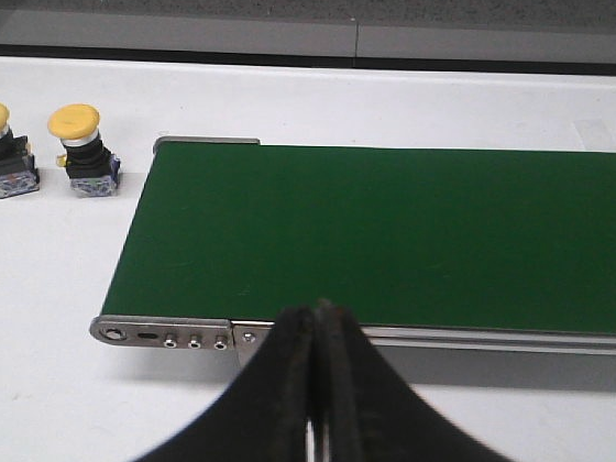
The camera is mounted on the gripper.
If you stretched a string from the spot at pixel (479, 311) straight to the spot at pixel (470, 18), how long would it be? (in cm) 34.0 centimetres
If you stretched a string from the spot at pixel (375, 355) straight to the spot at pixel (35, 116), how long would it be? (in cm) 53.8 centimetres
If you stretched a string from the spot at pixel (220, 440) straight to the spot at pixel (255, 77), how long would it be? (in cm) 54.0 centimetres
what is distance of the spot at pixel (479, 311) to the camera
(in cm) 31.1 centimetres
What's the depth to the spot at pixel (220, 440)? (in cm) 6.6 centimetres
Guess how far the spot at pixel (437, 34) is from the lens. (in cm) 54.8 centimetres
closer to camera: the spot at pixel (470, 18) or the spot at pixel (375, 355)? the spot at pixel (375, 355)
